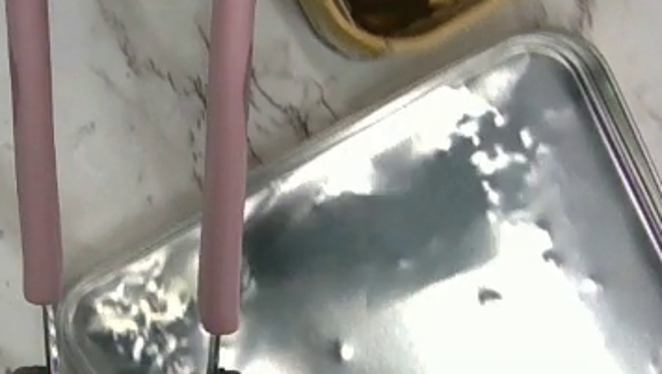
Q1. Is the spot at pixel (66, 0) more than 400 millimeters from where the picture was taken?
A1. no

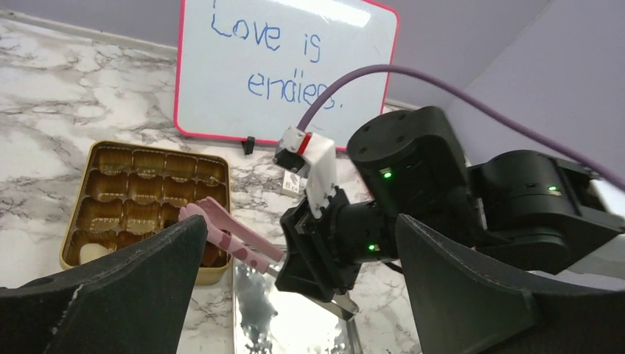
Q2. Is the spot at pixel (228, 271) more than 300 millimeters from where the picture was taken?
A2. yes

